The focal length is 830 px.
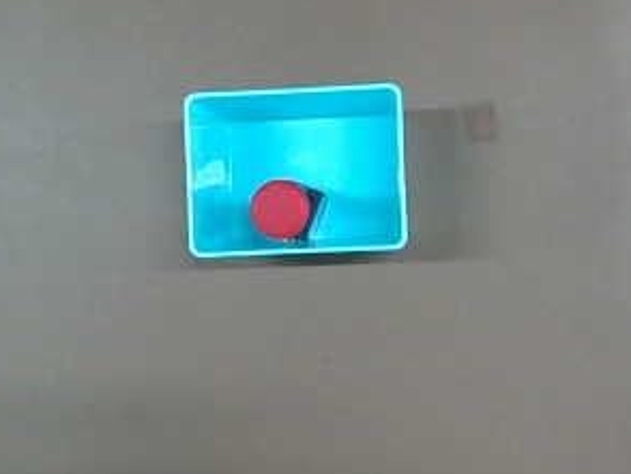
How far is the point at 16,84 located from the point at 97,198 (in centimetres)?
10.6

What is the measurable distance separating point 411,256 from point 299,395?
13.1 cm

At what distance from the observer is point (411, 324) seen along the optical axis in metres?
0.602

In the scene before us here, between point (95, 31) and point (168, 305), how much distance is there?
0.696ft

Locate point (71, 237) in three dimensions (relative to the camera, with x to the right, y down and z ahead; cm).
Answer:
(-17.9, 0.0, 64.8)

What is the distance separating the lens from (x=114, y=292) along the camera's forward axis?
2.106 ft

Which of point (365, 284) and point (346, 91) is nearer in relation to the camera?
point (346, 91)

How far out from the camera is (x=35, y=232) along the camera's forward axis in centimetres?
65.3

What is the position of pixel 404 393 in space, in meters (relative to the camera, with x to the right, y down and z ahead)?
(0.066, 0.114, 0.603)

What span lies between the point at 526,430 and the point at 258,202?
0.252 m

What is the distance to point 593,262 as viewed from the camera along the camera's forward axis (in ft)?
1.900

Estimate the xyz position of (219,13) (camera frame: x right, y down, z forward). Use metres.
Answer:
(-0.069, -0.165, 0.630)

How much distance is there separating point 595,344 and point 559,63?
0.673ft

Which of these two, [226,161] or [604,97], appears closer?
[604,97]

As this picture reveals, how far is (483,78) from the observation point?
59.5 cm

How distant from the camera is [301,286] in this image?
61.7cm

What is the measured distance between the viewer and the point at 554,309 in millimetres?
584

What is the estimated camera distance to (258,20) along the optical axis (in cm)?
62.5

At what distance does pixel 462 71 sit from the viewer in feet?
1.960

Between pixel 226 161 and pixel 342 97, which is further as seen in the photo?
pixel 226 161

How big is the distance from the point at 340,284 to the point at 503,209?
131 millimetres
